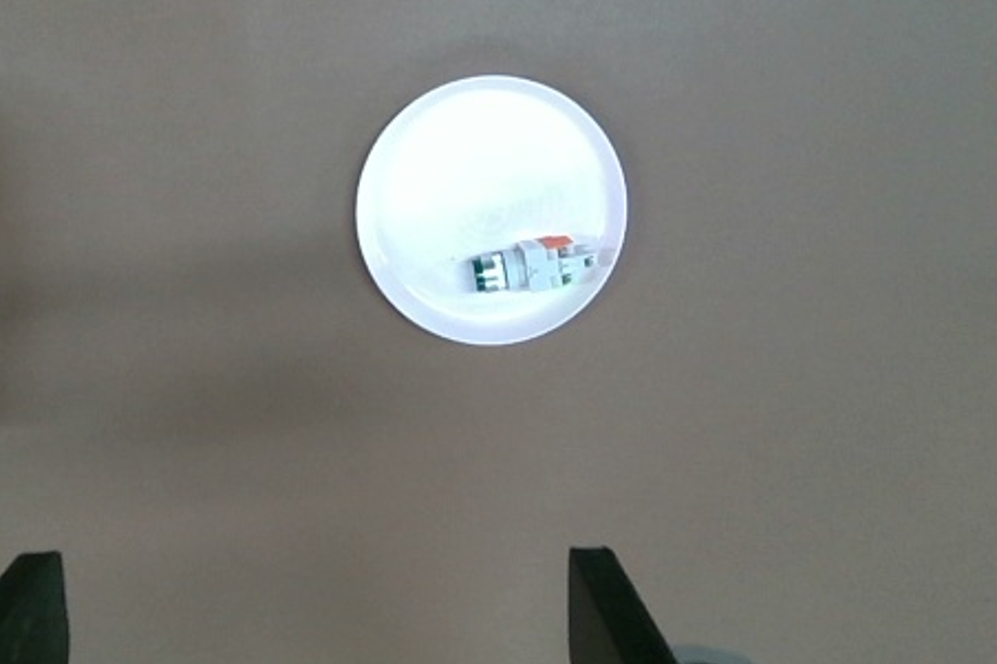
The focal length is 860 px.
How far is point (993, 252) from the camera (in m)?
0.598
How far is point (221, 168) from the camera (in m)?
0.600
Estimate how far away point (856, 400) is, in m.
0.617
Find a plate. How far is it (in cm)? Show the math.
Pixel: (492, 162)
Edge pixels: (356, 210), (625, 210)
Apparent size = 625 - 356 = 269 px
Real size ~ 18.6 cm
Distance = focal length * real size / apparent size = 860 * 18.6 / 269 = 59.5 cm
